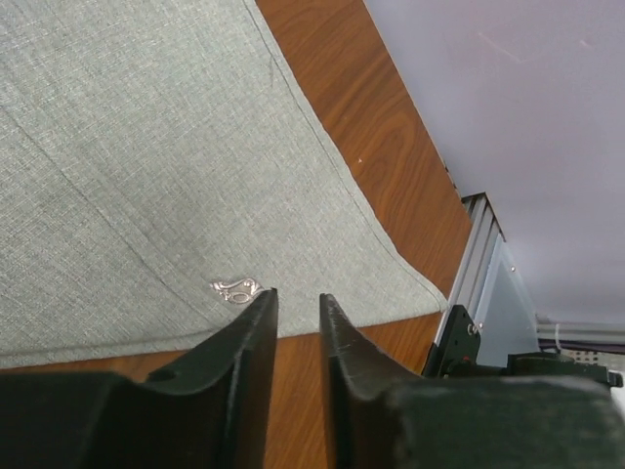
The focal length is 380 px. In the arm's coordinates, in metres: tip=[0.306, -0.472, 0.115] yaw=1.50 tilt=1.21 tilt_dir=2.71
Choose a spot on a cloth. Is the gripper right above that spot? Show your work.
Cloth: at (172, 165)
Where the gripper would land: (178, 308)
Offset right in the image ≈ -0.013 m
Offset up in the image ≈ 0.083 m
Image right, in the arm's axes = (cos(yaw), sin(yaw)) = (cos(1.50), sin(1.50)) = (0.071, 0.997)
Image up, in the arm's axes = (-sin(yaw), cos(yaw)) = (-0.997, 0.071)
Move = offset right × image right + offset up × image up = -0.013 × (0.071, 0.997) + 0.083 × (-0.997, 0.071) = (-0.084, -0.007) m
Target = tip + move = (0.306, -0.472) + (-0.084, -0.007) = (0.222, -0.479) m
Length of the move = √((-0.084)² + (-0.007)²) = 0.084 m
Lined up (within 0.02 m)? 0.084 ≥ 0.02, so no
